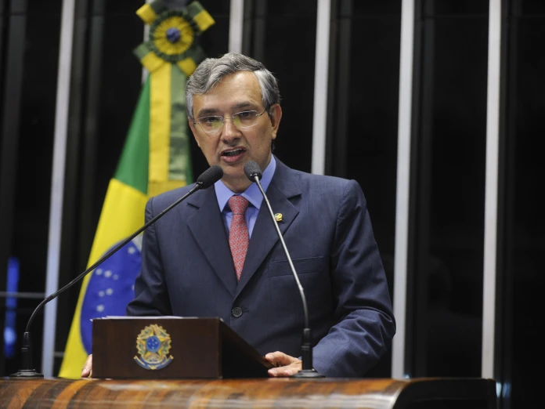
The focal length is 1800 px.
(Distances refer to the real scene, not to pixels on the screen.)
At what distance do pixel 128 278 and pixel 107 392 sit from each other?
4660 millimetres

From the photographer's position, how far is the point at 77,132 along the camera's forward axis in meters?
8.81

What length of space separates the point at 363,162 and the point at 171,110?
3.01ft

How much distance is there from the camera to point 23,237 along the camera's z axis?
348 inches

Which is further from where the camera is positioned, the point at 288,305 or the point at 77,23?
the point at 77,23

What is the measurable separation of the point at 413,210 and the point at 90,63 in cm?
184

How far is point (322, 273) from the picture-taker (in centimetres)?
450

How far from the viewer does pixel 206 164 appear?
8460 millimetres

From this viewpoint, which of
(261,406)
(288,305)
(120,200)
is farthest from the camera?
(120,200)

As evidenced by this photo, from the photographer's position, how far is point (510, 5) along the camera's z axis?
26.6 ft

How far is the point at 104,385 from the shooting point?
3.20 metres

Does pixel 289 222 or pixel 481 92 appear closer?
pixel 289 222

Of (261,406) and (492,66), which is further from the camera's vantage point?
(492,66)

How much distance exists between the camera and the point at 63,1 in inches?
350

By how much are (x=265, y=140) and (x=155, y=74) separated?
3.42m

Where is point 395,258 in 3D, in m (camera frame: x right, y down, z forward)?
(0.55, 0.24, 8.09)

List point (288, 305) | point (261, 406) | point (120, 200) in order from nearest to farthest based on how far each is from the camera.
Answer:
point (261, 406), point (288, 305), point (120, 200)

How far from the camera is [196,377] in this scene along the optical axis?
3.30 m

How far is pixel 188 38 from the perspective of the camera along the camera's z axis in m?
8.19

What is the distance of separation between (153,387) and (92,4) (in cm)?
601

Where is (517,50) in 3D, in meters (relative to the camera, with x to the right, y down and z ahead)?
(1.09, -0.69, 8.05)

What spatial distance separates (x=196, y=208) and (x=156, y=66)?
3.38 m

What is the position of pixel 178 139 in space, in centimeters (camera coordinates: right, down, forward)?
(-42, -29, 810)
